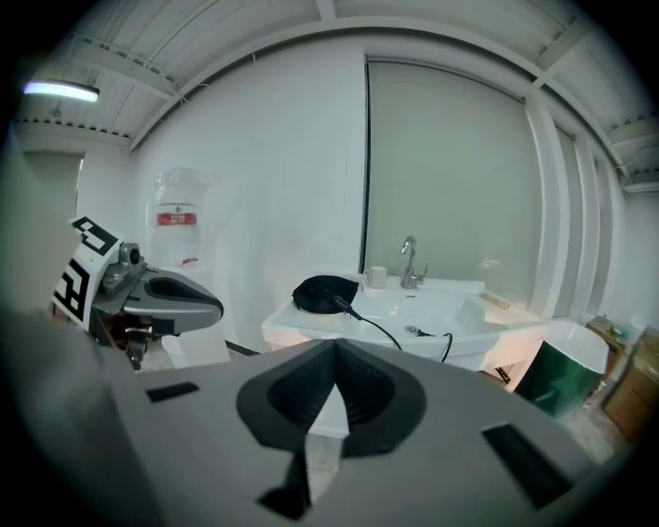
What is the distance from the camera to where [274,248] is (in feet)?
2.932

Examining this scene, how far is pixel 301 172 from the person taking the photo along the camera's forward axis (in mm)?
792

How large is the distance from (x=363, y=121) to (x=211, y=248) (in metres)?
1.313

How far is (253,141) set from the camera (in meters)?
0.813

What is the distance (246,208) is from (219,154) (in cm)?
54.4

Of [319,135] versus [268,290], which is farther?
[268,290]

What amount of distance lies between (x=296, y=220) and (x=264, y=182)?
0.327 meters

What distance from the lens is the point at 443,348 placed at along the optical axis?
11.97 inches

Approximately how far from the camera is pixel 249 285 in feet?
3.210

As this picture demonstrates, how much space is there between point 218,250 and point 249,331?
0.651 meters

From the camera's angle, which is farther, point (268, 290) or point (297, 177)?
point (268, 290)

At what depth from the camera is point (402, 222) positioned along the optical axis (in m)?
0.869

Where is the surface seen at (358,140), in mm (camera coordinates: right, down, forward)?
(145, -650, 709)

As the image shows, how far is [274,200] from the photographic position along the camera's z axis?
33.28 inches

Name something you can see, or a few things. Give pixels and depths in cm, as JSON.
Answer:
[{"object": "faucet", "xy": [410, 259], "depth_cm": 70.4}, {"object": "white cup", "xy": [378, 276], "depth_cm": 70.8}]

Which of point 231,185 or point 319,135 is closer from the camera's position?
point 319,135

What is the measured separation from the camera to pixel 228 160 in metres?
0.868

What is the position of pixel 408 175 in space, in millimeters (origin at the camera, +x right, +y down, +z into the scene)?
(461, -517, 815)
